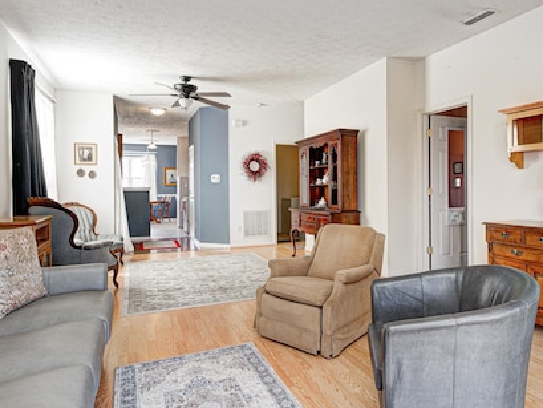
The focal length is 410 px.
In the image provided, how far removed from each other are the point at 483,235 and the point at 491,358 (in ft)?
9.60

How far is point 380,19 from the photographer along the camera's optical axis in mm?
3667

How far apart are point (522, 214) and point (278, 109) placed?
5.53 metres

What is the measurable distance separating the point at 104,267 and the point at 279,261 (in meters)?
1.30

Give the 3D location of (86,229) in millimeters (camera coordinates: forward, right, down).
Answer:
(5724, -2396, 322)

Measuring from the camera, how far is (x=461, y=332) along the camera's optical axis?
1453mm

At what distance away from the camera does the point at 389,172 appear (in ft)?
16.0

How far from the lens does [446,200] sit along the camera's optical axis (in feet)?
16.4

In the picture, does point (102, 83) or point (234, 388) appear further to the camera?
point (102, 83)

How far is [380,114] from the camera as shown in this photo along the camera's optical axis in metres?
4.97

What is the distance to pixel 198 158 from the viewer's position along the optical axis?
27.0 feet

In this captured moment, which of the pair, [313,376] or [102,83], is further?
[102,83]

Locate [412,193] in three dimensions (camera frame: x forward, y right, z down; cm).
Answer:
(497, 178, -14)

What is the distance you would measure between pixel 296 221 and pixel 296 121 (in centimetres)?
259

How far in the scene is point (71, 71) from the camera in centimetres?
563

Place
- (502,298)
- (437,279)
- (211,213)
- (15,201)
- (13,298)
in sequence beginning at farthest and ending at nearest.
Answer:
(211,213) > (15,201) > (13,298) > (437,279) > (502,298)

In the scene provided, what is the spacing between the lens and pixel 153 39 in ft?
14.2

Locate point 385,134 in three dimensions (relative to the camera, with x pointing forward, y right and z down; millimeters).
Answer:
(4874, 1415, -852)

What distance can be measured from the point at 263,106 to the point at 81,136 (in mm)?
3197

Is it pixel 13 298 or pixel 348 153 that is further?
pixel 348 153

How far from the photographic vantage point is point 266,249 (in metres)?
7.86

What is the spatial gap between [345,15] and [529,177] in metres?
2.23

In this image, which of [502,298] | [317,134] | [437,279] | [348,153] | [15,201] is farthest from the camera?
[317,134]
